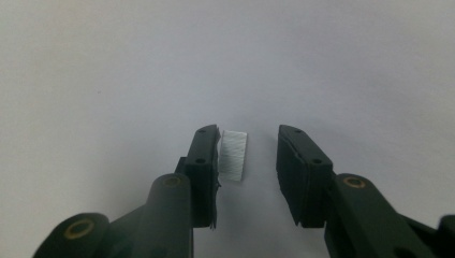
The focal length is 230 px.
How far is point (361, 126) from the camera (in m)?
0.118
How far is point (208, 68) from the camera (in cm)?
13.6
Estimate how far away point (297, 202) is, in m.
0.078
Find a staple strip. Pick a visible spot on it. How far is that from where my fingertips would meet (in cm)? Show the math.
Where the fingertips would meet: pixel (245, 142), depth ≈ 11.2 cm
Staple strip: pixel (233, 156), depth ≈ 12.4 cm
Ahead = object depth - fingertip depth = 12.4 - 11.2 = 1.2 cm
Right of the fingertips ≈ -0.6 cm
Down from the fingertips ≈ 0.8 cm
Distance = √(ahead² + right² + down²) = √(1.2² + (-0.6)² + 0.8²) = 1.6 cm
